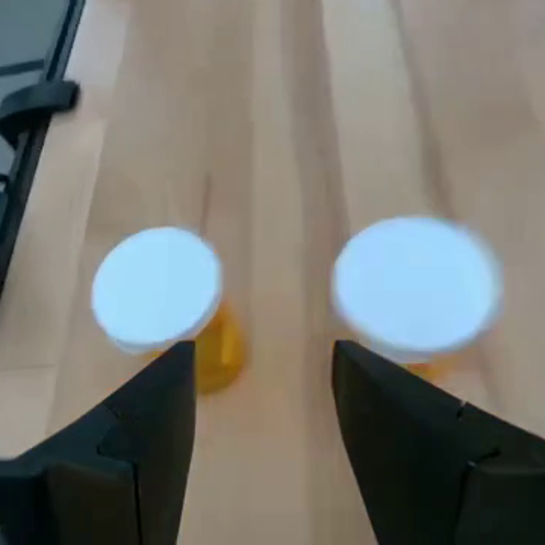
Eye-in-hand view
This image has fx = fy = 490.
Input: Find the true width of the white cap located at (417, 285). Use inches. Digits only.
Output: 1.8
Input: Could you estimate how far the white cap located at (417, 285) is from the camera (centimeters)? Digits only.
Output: 14.3
